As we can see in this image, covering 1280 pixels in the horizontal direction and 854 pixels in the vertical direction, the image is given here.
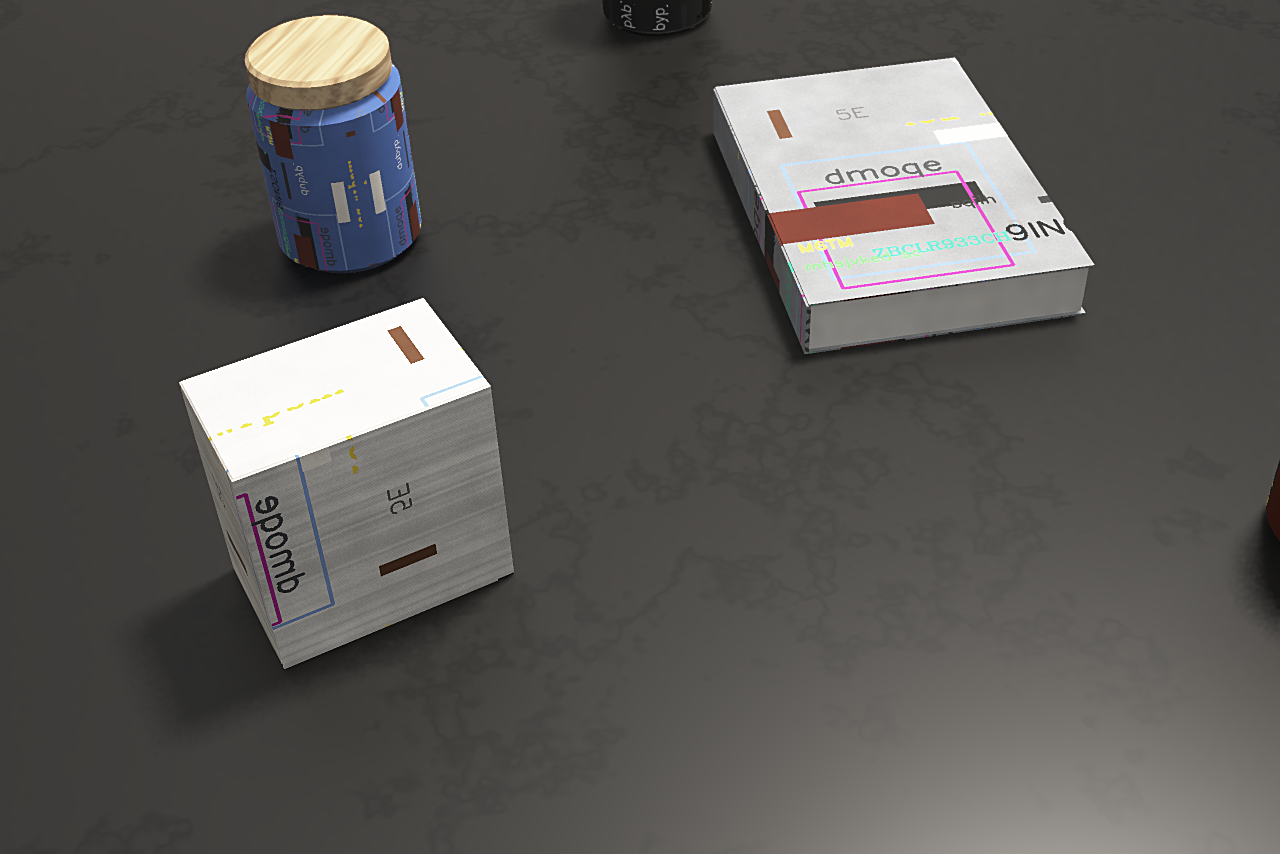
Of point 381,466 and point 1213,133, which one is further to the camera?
point 1213,133

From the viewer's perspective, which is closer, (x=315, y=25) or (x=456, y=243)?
(x=315, y=25)

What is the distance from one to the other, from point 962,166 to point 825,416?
17.3 centimetres

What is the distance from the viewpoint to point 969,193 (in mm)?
770

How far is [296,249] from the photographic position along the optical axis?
2.552 feet

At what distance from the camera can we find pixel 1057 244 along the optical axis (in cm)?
73.7

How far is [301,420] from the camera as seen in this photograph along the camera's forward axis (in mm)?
555

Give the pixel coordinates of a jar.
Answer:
(333, 143)

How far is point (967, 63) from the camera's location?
36.19 inches

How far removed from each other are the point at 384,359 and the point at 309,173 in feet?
0.646

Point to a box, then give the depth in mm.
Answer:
[354, 477], 560 mm

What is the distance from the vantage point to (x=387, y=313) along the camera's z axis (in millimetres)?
599

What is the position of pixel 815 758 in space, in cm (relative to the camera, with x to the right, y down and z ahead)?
(6.1, 11.6, 56.1)

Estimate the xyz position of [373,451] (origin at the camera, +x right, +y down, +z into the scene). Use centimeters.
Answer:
(-9.3, 0.9, 55.7)

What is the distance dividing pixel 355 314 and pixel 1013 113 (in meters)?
0.378

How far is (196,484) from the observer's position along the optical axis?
0.677 metres

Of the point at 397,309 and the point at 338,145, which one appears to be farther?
the point at 338,145

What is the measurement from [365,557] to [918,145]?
0.375 m

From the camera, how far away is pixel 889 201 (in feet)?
2.518
